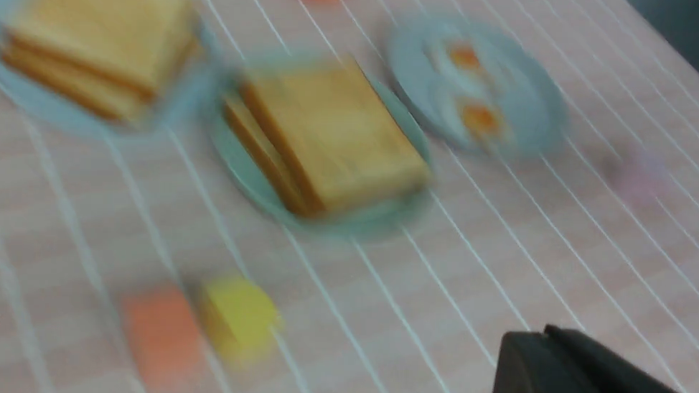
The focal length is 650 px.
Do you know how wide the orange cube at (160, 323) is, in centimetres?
3.8 cm
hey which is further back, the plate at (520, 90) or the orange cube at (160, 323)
The plate
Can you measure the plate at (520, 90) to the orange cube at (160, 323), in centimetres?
49.3 cm
